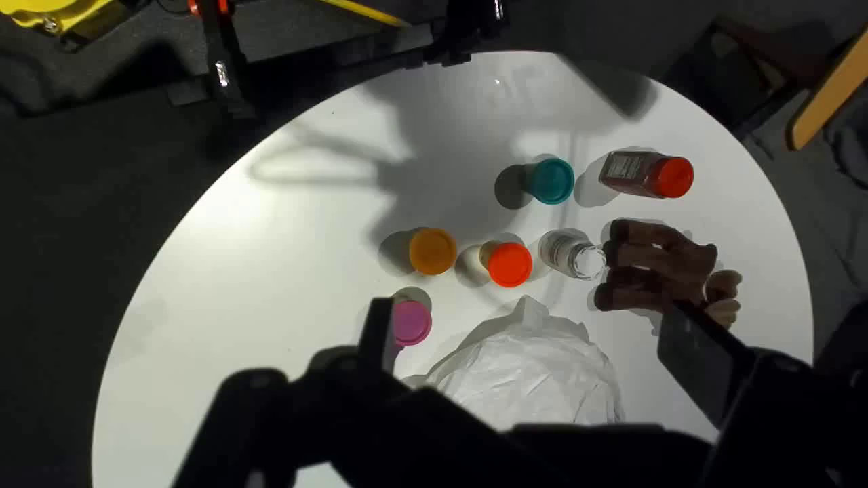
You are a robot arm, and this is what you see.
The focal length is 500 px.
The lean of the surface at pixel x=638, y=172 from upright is 2 degrees.
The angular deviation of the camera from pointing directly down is 18 degrees.
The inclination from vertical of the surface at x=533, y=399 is 88 degrees.
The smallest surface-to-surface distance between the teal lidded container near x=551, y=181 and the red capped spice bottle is 6.7 centimetres.
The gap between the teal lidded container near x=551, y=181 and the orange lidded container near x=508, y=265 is 5.2 centimetres.
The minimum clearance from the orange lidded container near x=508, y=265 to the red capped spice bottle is 13.5 centimetres.
